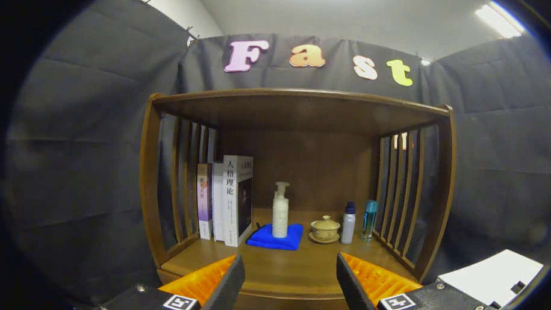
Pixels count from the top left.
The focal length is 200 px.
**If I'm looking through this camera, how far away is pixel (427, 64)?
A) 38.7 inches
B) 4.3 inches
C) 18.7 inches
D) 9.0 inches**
A)

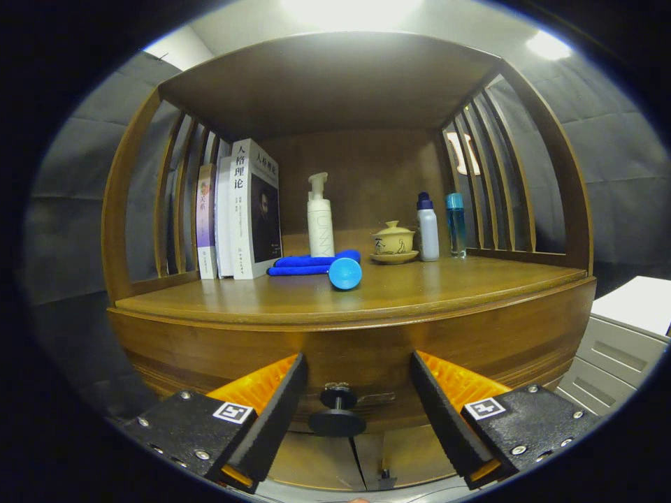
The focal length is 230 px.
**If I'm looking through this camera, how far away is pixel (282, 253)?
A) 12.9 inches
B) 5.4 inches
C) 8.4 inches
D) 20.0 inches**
D)

